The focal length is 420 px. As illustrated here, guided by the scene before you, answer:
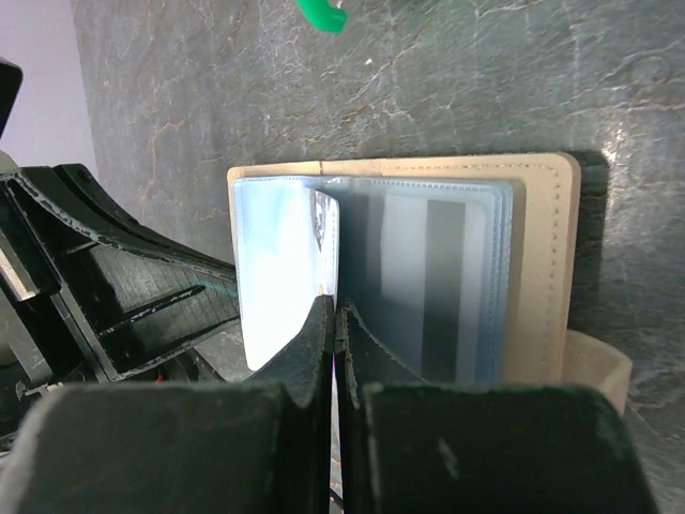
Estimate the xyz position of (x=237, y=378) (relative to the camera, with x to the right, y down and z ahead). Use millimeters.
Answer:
(-71, 83, 288)

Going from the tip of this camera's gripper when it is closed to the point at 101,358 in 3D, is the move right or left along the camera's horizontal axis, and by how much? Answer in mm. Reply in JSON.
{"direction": "left", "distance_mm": 104}

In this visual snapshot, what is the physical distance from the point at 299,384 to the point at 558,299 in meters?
0.066

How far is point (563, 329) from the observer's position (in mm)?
103

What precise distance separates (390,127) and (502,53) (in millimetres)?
43

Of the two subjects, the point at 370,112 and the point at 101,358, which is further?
the point at 101,358

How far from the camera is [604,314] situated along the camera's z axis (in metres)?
0.097

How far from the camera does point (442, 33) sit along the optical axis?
0.117 metres

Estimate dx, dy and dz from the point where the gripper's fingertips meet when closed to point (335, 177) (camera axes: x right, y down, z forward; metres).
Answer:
(0.000, -0.049, 0.012)

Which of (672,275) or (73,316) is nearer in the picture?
(672,275)

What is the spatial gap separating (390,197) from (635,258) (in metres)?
0.072

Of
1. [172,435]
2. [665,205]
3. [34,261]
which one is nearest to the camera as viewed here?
[172,435]

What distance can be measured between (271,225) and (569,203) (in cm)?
12.4

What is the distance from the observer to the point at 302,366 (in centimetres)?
8.7

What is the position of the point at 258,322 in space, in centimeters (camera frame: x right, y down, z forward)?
(-4.0, 3.1, 20.2)

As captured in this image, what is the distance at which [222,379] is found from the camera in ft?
1.016

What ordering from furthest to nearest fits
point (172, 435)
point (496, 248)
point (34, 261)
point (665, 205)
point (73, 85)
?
1. point (73, 85)
2. point (34, 261)
3. point (496, 248)
4. point (665, 205)
5. point (172, 435)

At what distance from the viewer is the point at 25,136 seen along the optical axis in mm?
541

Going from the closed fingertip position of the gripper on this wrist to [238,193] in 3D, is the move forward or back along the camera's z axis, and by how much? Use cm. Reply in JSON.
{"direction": "forward", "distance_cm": 4.3}

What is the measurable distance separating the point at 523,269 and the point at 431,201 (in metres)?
0.033

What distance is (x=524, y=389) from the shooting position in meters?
0.034

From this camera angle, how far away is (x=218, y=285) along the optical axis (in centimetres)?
19.9

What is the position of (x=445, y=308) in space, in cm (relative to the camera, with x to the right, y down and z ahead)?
(3.2, 1.5, 12.6)

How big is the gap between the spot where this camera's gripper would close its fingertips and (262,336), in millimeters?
69

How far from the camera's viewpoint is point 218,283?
19.9cm

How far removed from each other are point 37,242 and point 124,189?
0.305 metres

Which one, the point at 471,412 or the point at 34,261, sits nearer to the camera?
the point at 471,412
